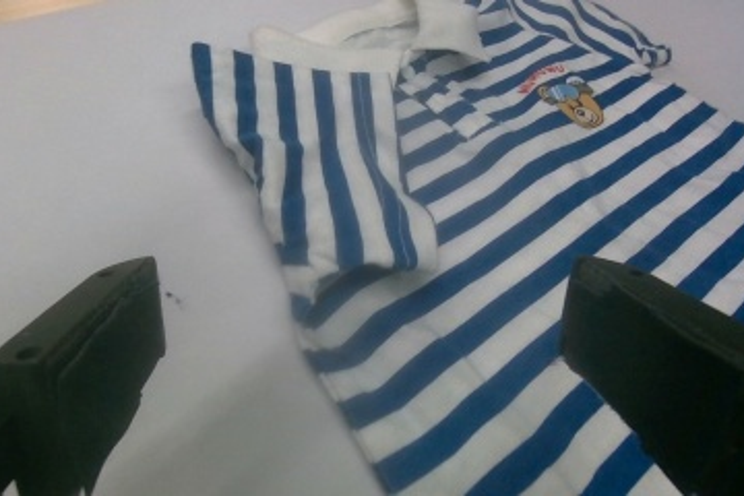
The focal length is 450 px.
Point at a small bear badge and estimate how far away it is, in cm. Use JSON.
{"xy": [571, 96], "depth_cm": 24.2}
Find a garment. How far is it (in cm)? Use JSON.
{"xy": [468, 147], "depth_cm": 21.0}
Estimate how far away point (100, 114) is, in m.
0.204
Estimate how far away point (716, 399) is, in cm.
6.2
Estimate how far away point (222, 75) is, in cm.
19.1
